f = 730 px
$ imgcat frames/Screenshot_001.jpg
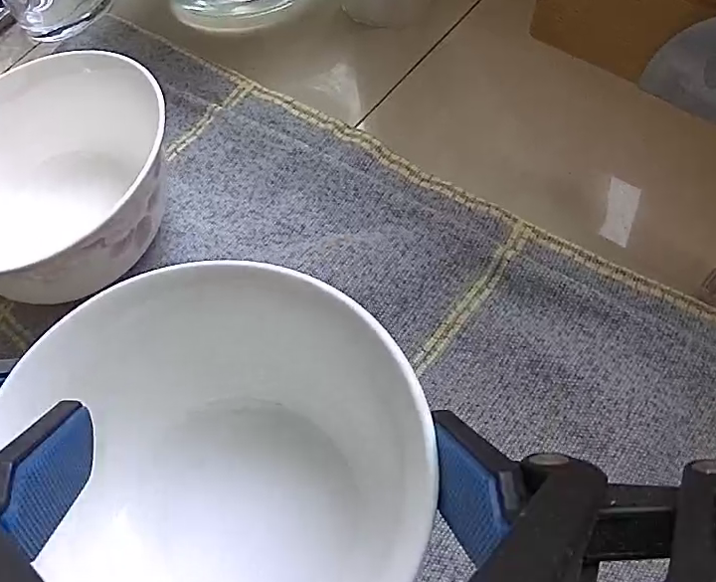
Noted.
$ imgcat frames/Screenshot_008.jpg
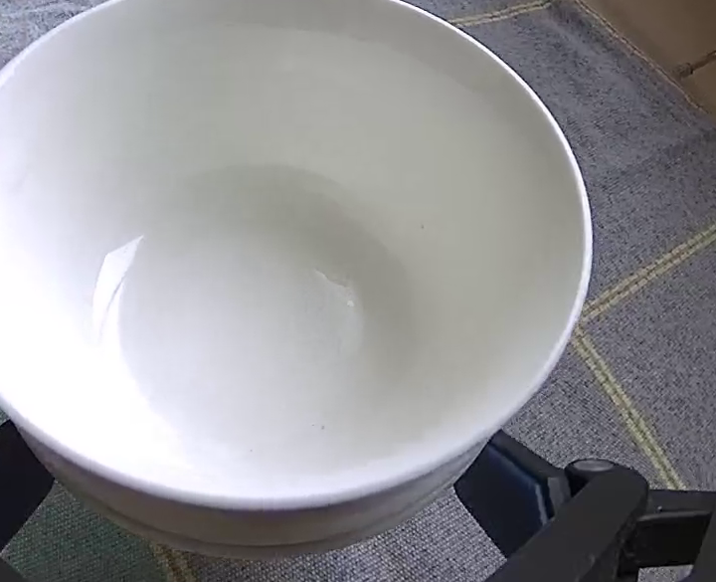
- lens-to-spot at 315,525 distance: 91 mm
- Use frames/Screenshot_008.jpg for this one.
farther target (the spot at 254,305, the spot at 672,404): The spot at 672,404
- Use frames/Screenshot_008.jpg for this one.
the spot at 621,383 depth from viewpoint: 249 mm
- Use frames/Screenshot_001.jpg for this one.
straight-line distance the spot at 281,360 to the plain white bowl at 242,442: 20 mm
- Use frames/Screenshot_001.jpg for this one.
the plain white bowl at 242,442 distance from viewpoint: 153 mm
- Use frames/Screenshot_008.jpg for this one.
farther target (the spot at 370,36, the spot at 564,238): The spot at 370,36
